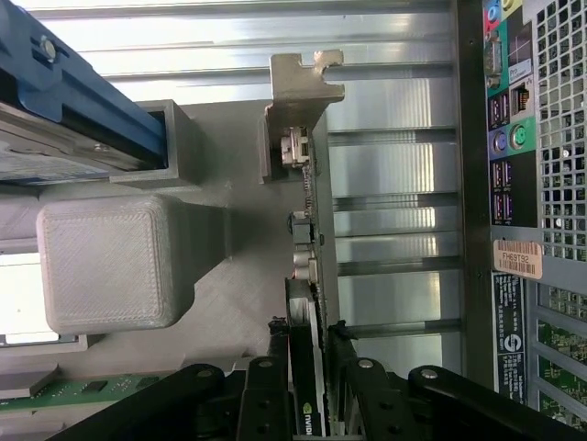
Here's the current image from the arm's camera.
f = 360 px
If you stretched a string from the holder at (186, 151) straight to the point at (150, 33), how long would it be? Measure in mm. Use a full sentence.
The estimated distance from the point at (150, 33) to the holder at (186, 151) is 87 millimetres.

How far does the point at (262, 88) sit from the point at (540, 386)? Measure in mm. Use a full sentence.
The distance from the point at (540, 386) to the point at (262, 88) is 239 millimetres.

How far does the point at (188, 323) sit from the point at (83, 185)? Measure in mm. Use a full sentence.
distance from the point at (83, 185) to the point at (188, 323) is roughly 101 millimetres

